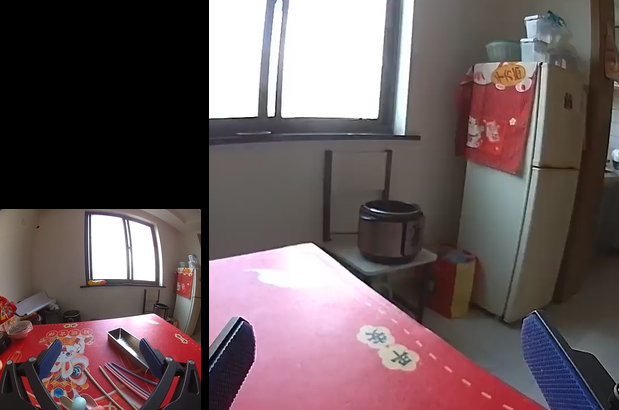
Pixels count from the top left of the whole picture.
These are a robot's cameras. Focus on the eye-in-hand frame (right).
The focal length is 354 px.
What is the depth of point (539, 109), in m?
1.47
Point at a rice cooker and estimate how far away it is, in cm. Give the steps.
Location: (391, 230)
Endpoints: (357, 230), (422, 234)
Apparent size = √((422 − 357)² + (234 − 230)²) = 65 px
Real size ≈ 26.3 cm
Depth = focal length × real size / apparent size = 354 × 26.3 / 65 = 143.2 cm
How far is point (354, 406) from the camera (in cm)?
35.4
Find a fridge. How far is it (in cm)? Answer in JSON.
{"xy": [527, 190], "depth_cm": 159.5}
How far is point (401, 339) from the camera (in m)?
0.48
